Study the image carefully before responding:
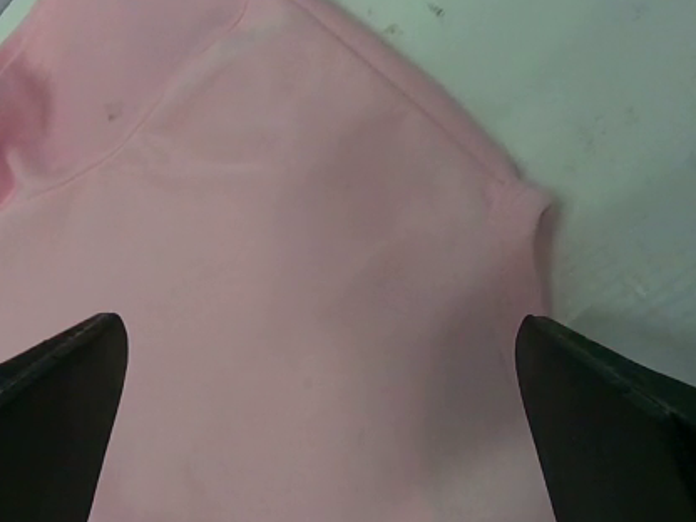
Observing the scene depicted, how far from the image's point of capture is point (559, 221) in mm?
191

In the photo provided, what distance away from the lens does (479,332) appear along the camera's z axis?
0.199 meters

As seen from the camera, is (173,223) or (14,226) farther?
(14,226)

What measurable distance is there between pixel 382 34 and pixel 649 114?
9.1cm

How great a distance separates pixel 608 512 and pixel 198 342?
6.89 inches

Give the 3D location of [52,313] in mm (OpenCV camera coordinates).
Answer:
(-132, 24, 290)

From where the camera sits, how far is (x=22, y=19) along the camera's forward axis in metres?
0.322

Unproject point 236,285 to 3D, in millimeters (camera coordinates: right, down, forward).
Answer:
(-41, 9, 243)

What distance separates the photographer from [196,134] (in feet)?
0.849

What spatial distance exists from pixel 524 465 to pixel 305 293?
0.291 feet

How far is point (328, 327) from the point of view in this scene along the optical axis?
223 mm

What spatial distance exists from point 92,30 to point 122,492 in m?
0.203

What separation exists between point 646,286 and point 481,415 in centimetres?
5.9

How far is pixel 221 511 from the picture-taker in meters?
0.237

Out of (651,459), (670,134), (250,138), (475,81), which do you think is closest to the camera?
(651,459)

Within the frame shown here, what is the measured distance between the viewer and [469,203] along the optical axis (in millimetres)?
204

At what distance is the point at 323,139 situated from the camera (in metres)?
0.231

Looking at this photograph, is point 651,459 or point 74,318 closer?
point 651,459

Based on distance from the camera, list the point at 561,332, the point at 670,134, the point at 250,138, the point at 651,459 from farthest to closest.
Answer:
the point at 250,138
the point at 670,134
the point at 561,332
the point at 651,459

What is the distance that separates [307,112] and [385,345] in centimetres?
8.7

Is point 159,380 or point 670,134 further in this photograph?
point 159,380

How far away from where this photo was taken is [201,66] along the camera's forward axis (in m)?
0.261

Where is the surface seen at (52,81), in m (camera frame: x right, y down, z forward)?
(-0.141, -0.086, 0.305)
